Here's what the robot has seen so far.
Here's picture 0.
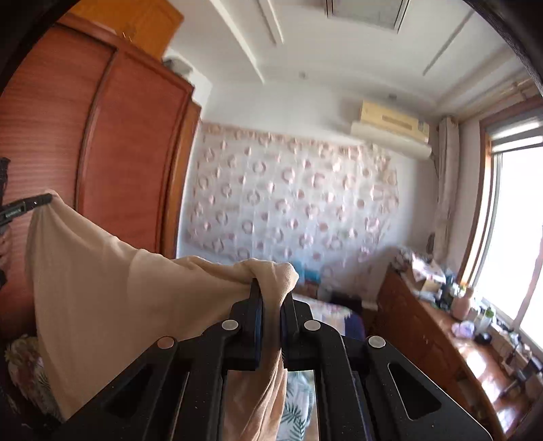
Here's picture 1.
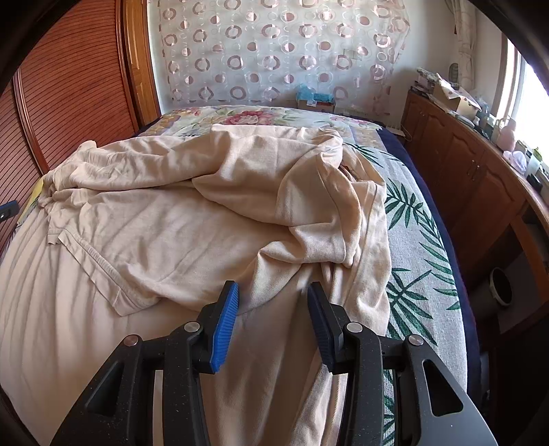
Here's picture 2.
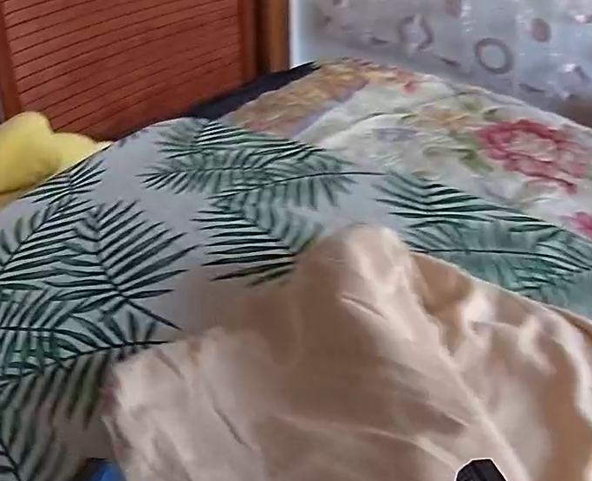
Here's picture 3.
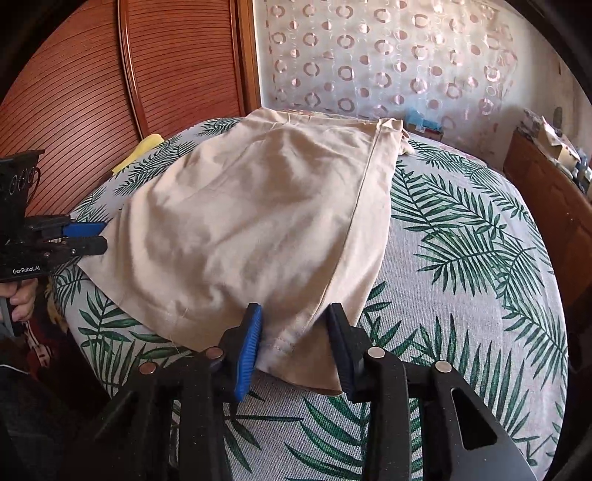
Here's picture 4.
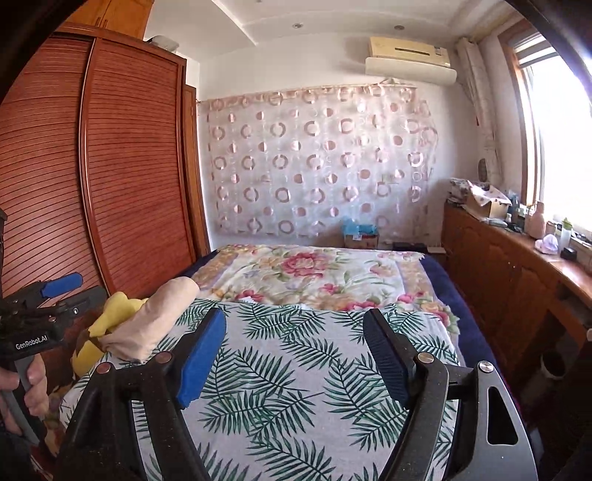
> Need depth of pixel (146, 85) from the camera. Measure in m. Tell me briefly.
Maybe 0.73 m.
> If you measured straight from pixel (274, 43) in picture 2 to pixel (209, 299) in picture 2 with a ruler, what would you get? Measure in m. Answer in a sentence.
That's roughly 1.25 m.
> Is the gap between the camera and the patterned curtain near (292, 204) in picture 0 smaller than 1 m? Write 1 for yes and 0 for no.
0
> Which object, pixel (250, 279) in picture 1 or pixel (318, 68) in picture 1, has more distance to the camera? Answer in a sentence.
Pixel (318, 68) in picture 1 is deeper.
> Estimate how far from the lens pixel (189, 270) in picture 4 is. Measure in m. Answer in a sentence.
The depth is 1.26 m.
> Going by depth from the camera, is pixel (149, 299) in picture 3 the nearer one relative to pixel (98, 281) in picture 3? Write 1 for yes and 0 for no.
1
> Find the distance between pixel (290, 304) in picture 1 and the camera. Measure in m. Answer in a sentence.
Its depth is about 0.12 m.
